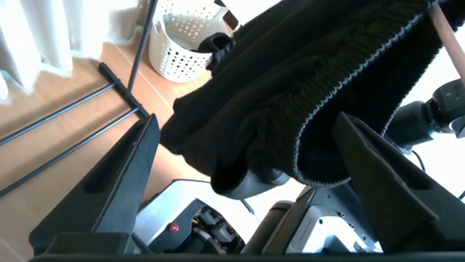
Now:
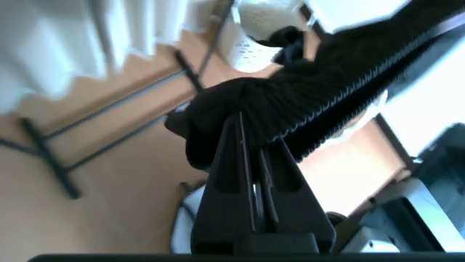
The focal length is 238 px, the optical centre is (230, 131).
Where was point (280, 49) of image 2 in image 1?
[211, 54]
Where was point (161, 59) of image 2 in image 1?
[83, 74]
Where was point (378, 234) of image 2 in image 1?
[325, 211]
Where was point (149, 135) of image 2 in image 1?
[75, 160]
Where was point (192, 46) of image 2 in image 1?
[117, 59]
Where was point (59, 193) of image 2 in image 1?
out of view
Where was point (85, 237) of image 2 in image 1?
out of view
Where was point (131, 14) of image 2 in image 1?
[35, 23]
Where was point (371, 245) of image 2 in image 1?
[321, 222]
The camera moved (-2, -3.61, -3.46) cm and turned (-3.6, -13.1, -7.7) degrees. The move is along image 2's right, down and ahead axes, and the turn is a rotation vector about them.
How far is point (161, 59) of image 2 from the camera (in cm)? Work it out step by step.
Same point in image 1: (83, 74)
Lens distortion: small
With the camera's turn undone = (83, 74) rotated by (3.6, 13.1, 7.7) degrees = (157, 50)
Shift in y = 50 - 59 = -9 px, too small to triangulate
Estimated depth ≈ 127.3 cm
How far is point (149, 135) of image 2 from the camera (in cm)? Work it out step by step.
Same point in image 1: (75, 160)
Lens distortion: small
With the camera's turn undone = (75, 160) rotated by (3.6, 13.1, 7.7) degrees = (143, 127)
Shift in y = 127 - 135 = -8 px, too small to triangulate
Estimated depth ≈ 115.2 cm
